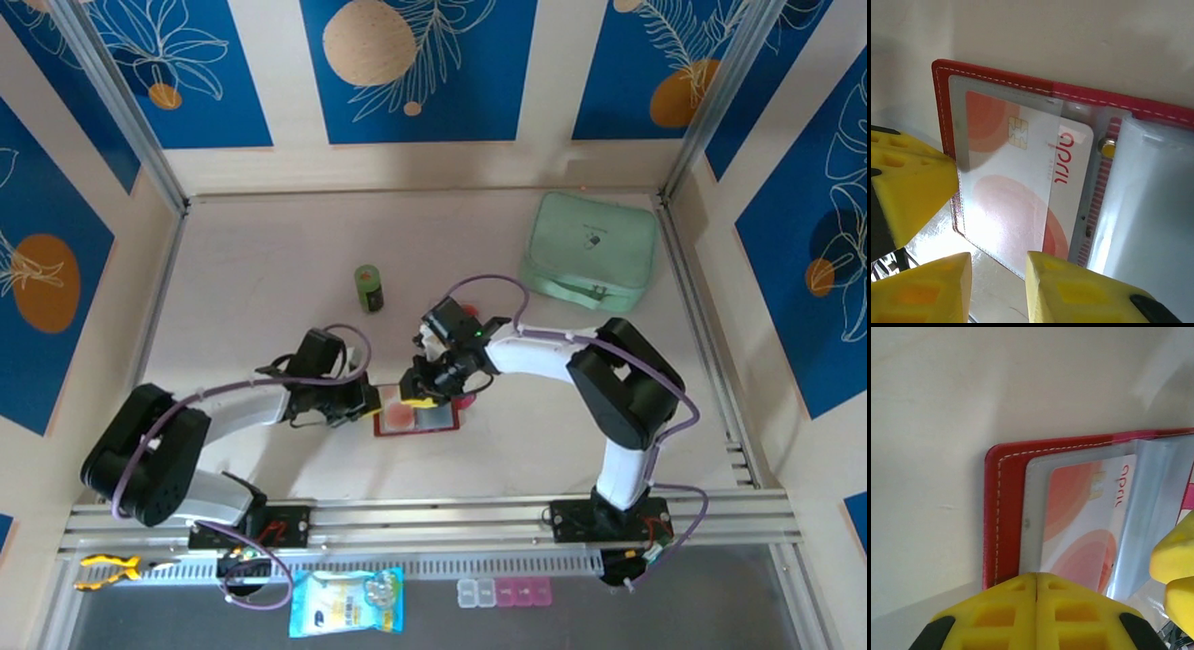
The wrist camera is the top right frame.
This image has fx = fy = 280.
How far must the end effector move forward until its tips are level with the white credit card at 1017,181? I need it in cm. Number only. -> 2.6
As viewed from the wrist camera, by how much is the white credit card at 1017,181 above or below the gripper's line? I need it in cm. Number only. Positive means up. -> 1.8
